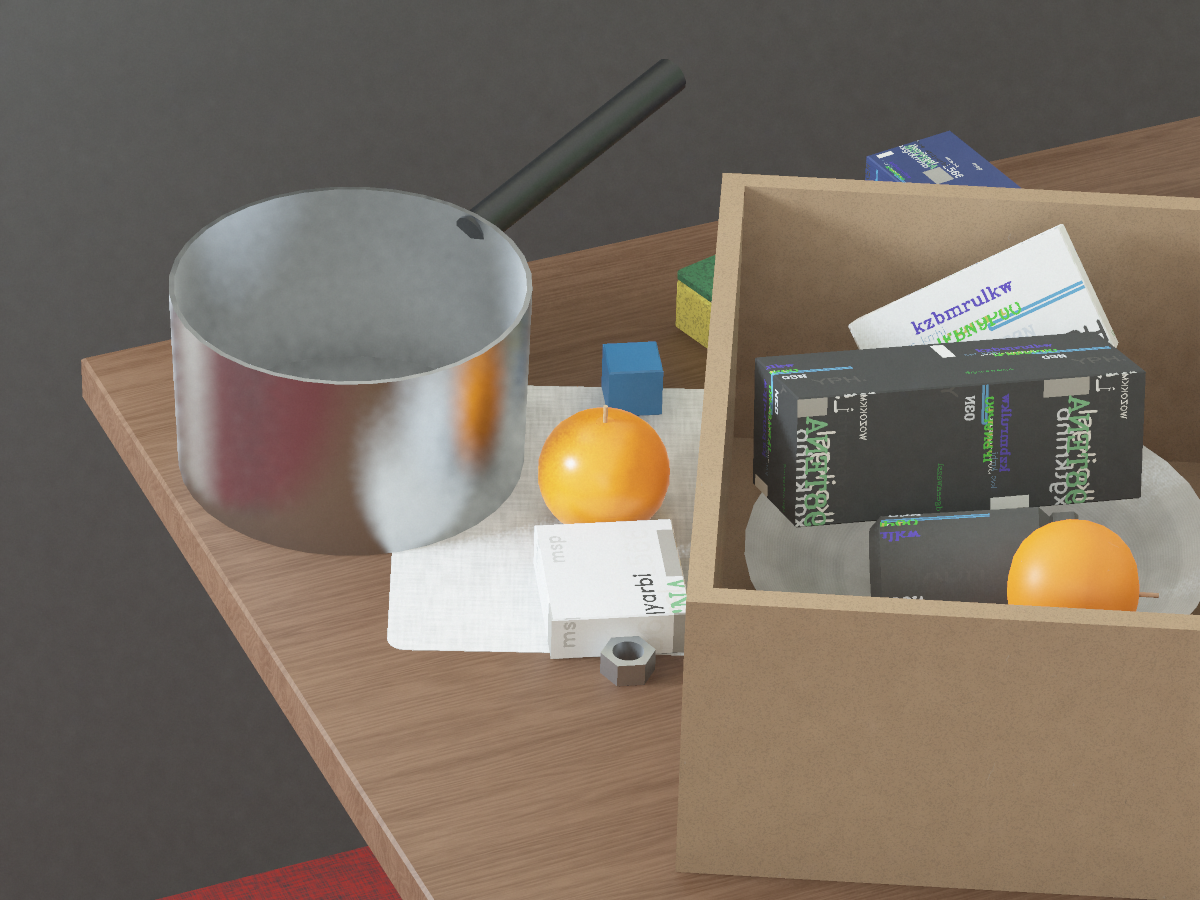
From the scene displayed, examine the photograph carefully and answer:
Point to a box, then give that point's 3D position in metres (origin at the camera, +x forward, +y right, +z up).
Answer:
(948, 428), at (2.853, 0.180, 0.011)

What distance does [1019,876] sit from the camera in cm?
278.9

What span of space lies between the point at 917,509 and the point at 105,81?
750 millimetres

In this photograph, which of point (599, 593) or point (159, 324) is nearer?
point (599, 593)

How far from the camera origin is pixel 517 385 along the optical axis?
3.032m

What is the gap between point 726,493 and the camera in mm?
2977

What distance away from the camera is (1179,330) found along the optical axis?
3.058 m

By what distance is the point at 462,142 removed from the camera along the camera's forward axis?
3.525 metres

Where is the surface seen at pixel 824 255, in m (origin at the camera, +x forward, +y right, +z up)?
(3.045, 0.124, 0.107)

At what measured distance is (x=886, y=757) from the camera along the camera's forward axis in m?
2.751

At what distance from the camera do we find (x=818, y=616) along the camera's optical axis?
270.5 cm

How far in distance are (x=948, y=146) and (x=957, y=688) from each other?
0.590 metres

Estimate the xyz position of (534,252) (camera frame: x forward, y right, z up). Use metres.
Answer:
(3.597, -0.043, 0.129)

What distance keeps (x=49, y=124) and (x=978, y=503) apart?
2.553ft

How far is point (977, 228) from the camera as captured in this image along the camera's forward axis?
3.029m

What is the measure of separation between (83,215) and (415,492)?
1.682 feet

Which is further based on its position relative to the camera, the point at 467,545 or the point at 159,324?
the point at 159,324

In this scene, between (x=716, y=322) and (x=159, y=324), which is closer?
(x=716, y=322)

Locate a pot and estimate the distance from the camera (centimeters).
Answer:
(367, 322), 316.2 centimeters
